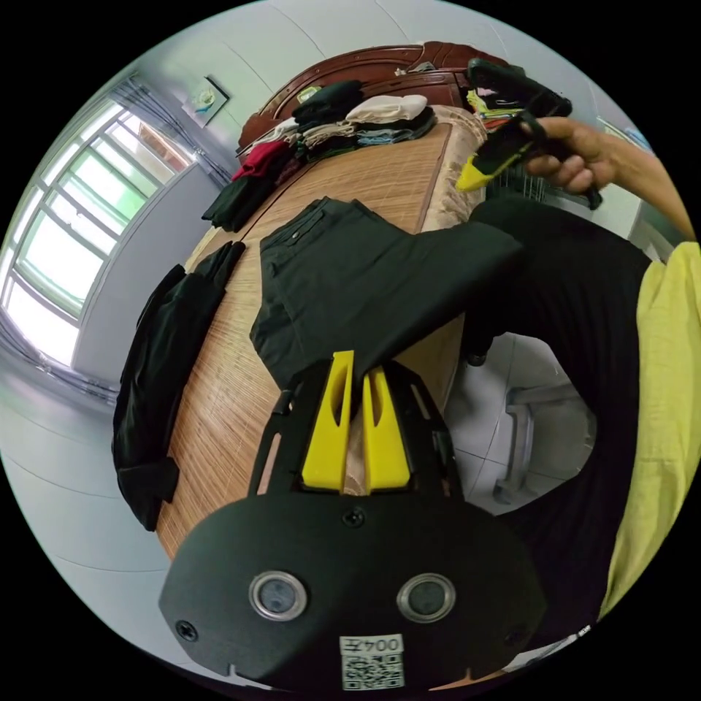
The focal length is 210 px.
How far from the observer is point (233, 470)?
0.38m

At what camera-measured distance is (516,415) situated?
0.65 m

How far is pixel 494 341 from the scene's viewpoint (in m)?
0.87

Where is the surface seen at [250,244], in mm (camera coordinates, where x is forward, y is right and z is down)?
(767, -449, -493)

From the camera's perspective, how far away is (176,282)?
0.69 metres

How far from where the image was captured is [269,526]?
0.04m

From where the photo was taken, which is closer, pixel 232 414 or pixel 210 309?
pixel 232 414

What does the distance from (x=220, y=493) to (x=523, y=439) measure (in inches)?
36.91

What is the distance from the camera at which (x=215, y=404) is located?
0.48 meters

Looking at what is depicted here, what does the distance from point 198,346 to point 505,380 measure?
1.28m

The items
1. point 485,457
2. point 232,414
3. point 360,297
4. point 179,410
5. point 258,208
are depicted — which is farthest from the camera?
point 258,208

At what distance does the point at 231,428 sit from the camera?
42.5 centimetres

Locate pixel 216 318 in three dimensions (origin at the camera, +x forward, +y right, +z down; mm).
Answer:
(640, -485, -138)

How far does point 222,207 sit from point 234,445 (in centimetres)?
129.2

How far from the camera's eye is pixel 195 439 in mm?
476

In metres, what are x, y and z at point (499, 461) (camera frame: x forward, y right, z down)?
(0.691, 0.638, 0.451)

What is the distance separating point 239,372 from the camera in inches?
18.69

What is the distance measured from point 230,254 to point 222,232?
2.453ft

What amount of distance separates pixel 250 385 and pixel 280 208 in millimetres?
862

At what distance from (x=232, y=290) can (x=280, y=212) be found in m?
0.45

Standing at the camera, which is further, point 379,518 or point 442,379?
point 442,379

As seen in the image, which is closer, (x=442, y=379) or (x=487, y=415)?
(x=442, y=379)

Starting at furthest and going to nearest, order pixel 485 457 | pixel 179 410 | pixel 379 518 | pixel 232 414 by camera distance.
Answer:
pixel 485 457, pixel 179 410, pixel 232 414, pixel 379 518
